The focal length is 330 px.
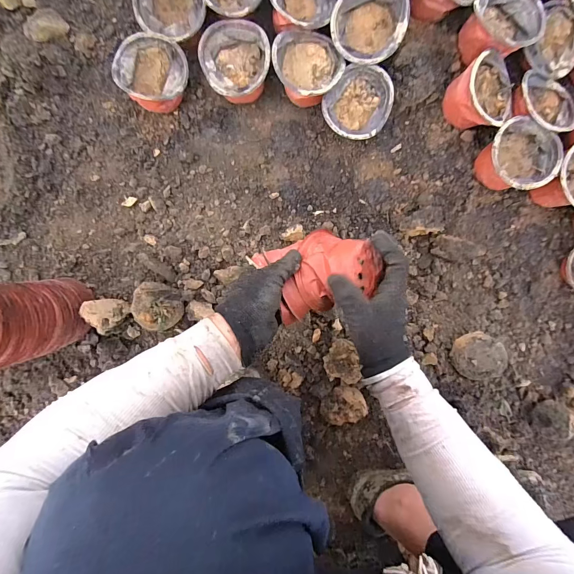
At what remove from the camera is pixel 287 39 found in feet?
1.51

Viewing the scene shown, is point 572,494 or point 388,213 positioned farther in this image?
point 572,494

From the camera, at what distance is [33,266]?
0.53 metres

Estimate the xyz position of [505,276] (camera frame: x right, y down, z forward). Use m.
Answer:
(0.362, -0.017, 0.553)

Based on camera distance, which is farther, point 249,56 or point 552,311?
point 552,311

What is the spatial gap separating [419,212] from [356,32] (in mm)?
271

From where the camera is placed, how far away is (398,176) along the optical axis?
0.53m

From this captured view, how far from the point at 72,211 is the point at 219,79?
300 mm

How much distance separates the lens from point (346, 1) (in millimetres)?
448

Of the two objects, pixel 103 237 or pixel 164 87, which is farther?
pixel 103 237

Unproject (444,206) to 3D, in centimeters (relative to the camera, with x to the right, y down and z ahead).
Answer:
(25.6, -13.0, 54.1)

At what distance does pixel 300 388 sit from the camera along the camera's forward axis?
0.55m

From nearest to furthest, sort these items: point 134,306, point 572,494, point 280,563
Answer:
point 280,563, point 134,306, point 572,494

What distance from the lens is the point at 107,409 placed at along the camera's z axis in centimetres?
26.6

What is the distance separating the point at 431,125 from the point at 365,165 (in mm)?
118

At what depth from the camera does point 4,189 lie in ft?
1.67

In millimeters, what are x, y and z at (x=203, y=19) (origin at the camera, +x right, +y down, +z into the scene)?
(-116, -371, 463)

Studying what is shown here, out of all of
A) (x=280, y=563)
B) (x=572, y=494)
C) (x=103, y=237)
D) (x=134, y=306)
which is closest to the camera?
(x=280, y=563)

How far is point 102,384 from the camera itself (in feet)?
0.94

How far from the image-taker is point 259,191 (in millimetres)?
524

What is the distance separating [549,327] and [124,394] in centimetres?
64.5

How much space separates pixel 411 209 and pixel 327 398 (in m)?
0.33

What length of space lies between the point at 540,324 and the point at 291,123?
53.0cm
